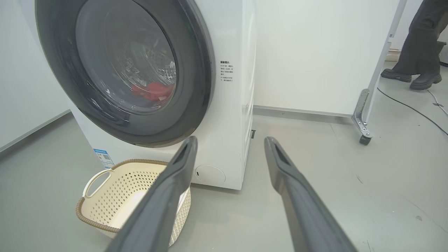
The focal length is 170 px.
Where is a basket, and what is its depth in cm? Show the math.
Pixel: (105, 208)
Edge pixels: (90, 224), (138, 159)
Size in the image = √((138 - 90)² + (224 - 159)²) = 81 px
Physical size ≈ 21.6 cm
Distance from the camera = focal length × physical size / size in the image = 170 × 21.6 / 81 = 45.3 cm
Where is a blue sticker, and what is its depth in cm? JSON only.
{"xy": [105, 158], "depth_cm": 63.3}
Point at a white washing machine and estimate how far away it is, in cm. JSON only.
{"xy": [151, 58], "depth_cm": 44.7}
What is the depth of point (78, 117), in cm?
54.7
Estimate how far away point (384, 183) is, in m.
0.598
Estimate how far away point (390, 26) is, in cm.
66.1
